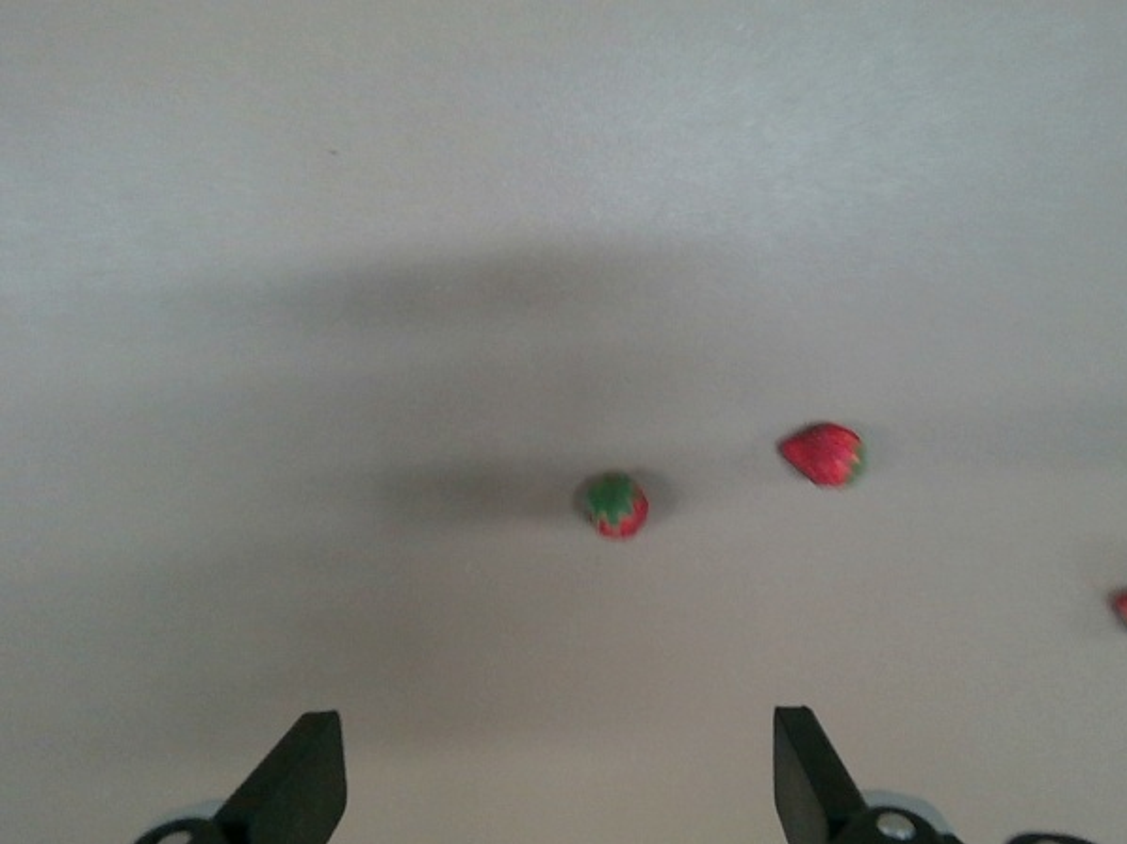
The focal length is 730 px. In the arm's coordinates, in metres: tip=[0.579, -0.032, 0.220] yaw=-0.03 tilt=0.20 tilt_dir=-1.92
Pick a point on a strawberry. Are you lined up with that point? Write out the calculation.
Strawberry: at (826, 451)
Where the gripper would land: (608, 442)
Gap right in the image ≈ 0.107 m
Gap up in the image ≈ -0.001 m
Image right, in the arm's axes = (cos(yaw), sin(yaw)) = (cos(-0.03), sin(-0.03)) = (1.000, -0.030)
Image up, in the arm's axes = (-sin(yaw), cos(yaw)) = (0.030, 1.000)
Move = gap right × image right + gap up × image up = 0.107 × (1.000, -0.030) + (-0.001) × (0.030, 1.000) = (0.107, -0.004) m
Target = tip + move = (0.579, -0.032) + (0.107, -0.004) = (0.686, -0.036) m
Length of the move = √(0.107² + (-0.004)²) = 0.107 m
Lined up (within 0.02 m)? 0.107 ≥ 0.02, so no
